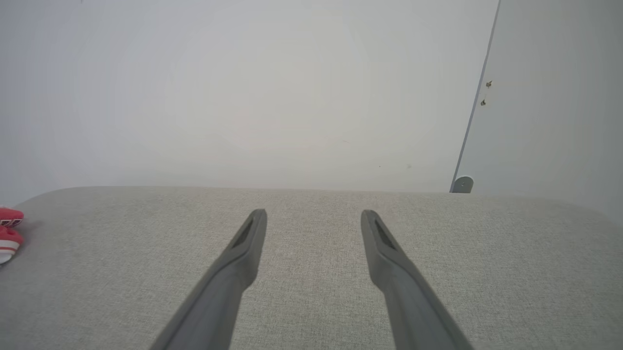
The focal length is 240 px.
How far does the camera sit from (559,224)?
0.984 feet

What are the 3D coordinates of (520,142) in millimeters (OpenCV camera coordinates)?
(486, -77, 547)

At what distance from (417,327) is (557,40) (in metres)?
0.657

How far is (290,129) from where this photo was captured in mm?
543

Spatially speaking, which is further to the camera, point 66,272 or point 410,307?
point 66,272

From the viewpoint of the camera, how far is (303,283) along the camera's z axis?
239 mm

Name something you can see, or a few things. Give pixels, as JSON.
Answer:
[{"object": "garment", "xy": [9, 234]}]

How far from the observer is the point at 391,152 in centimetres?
53.3

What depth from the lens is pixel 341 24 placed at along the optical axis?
16.84 inches

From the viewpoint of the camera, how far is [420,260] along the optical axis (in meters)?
0.256

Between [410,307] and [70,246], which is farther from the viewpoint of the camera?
[70,246]

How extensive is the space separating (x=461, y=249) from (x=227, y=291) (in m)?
0.279

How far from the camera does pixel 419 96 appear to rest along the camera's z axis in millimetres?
469

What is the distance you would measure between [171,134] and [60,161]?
394 mm

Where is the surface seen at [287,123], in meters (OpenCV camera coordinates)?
(-0.051, -0.115, 0.537)

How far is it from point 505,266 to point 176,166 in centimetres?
68.8

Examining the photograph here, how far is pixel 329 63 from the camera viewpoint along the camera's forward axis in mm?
464

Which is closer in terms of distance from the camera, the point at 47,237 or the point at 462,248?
the point at 462,248
